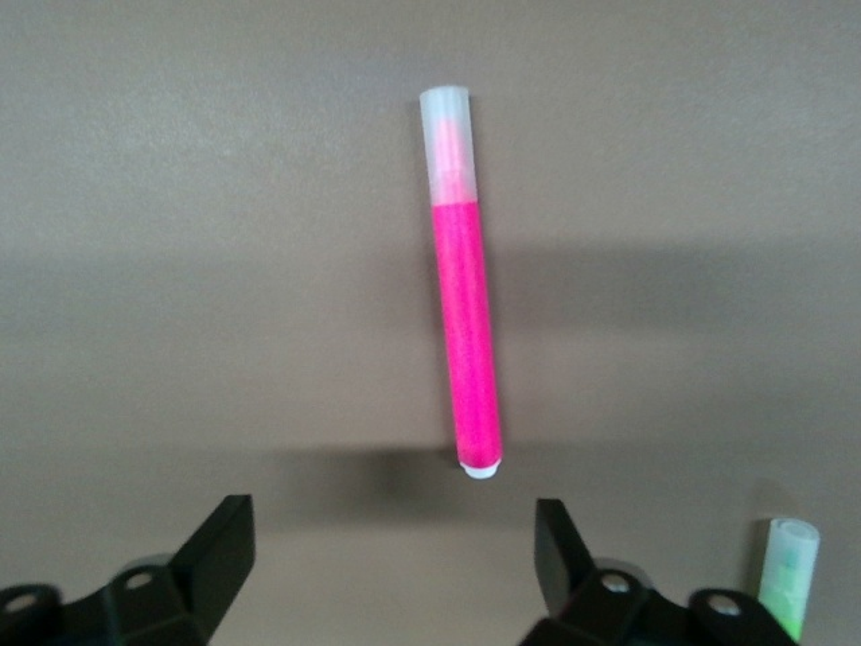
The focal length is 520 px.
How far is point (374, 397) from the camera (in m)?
0.194
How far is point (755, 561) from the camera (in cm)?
20.7
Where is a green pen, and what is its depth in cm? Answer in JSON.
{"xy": [787, 572], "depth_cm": 19.7}
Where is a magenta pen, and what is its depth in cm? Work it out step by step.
Pixel: (464, 310)
Edge pixels: (443, 86), (482, 478)
Apparent size = √((482 - 443)² + (478 - 86)²) = 394 px
Real size ≈ 13.3 cm
Depth = focal length × real size / apparent size = 520 × 13.3 / 394 = 17.6 cm
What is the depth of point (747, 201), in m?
0.176
